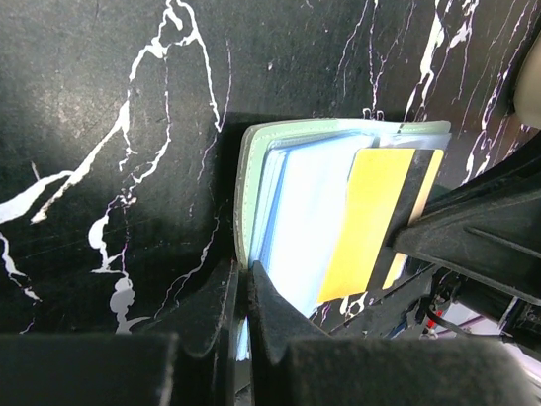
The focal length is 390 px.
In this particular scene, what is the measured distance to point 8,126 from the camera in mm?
78

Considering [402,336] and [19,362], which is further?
[402,336]

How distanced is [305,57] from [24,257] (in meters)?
0.106

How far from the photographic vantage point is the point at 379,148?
16.9cm

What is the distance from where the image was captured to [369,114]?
0.595 ft

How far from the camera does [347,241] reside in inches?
7.23

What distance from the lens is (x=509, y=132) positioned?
0.386m

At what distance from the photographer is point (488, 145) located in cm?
34.9

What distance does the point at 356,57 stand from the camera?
0.157 meters

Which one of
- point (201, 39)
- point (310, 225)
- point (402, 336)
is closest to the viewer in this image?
point (201, 39)

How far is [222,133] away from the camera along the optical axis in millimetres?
122

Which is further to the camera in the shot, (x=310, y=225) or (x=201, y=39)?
(x=310, y=225)

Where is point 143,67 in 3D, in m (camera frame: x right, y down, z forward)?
(-0.031, -0.033, 0.095)

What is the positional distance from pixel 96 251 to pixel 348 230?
4.45 inches

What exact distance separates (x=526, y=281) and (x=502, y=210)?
42 mm

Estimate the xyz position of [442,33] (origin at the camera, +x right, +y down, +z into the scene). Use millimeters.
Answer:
(86, -84, 200)

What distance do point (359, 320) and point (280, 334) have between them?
0.243 m

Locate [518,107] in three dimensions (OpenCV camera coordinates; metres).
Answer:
(0.205, -0.079, 0.333)

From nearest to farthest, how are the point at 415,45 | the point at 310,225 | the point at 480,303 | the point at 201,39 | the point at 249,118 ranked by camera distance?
the point at 201,39 < the point at 249,118 < the point at 310,225 < the point at 415,45 < the point at 480,303

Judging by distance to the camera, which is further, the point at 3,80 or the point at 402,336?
the point at 402,336

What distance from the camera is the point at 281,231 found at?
0.145 metres

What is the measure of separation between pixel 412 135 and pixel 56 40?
152 millimetres

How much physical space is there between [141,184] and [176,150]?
0.046 ft
